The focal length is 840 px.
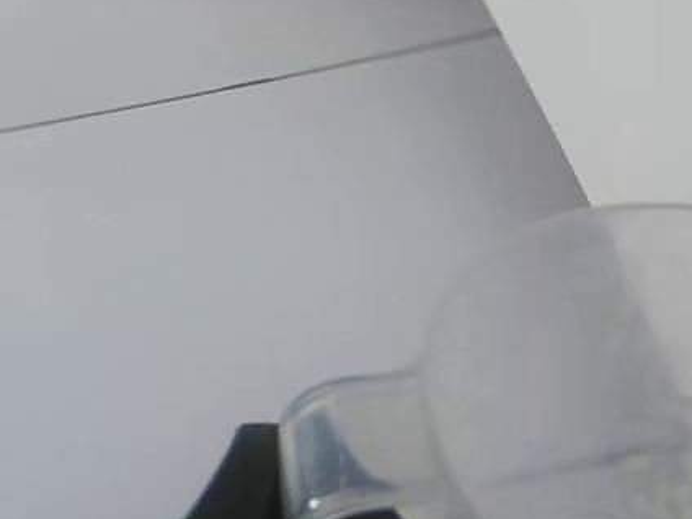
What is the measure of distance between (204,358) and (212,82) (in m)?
0.22

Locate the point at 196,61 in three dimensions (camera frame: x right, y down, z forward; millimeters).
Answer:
(-115, -153, 651)

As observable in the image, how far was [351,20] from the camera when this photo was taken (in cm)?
67.0

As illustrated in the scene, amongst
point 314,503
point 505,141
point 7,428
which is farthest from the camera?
point 505,141

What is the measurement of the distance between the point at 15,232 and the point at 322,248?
8.50 inches

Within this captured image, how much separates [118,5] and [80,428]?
343 mm

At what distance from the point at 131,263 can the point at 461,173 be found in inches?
9.51

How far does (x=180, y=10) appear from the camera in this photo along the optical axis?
2.200 feet

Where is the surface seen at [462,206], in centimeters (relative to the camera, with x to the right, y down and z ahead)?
(8.2, -3.7, 60.1)

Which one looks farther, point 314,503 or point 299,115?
point 299,115

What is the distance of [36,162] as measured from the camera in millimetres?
608

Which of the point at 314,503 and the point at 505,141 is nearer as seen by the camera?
the point at 314,503

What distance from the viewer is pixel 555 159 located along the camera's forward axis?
0.62m

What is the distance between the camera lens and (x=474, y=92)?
642 mm

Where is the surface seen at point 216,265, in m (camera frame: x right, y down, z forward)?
(-0.089, 0.004, 0.575)

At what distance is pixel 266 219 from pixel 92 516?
22.8cm

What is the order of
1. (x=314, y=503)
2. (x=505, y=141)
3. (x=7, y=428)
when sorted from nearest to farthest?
(x=314, y=503)
(x=7, y=428)
(x=505, y=141)

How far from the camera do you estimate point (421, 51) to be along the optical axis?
65.9cm

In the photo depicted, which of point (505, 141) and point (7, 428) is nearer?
point (7, 428)

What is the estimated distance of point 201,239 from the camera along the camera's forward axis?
584mm

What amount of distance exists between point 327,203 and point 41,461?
0.26 metres

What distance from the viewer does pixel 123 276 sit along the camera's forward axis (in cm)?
57.0

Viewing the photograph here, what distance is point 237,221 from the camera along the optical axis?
1.939 feet
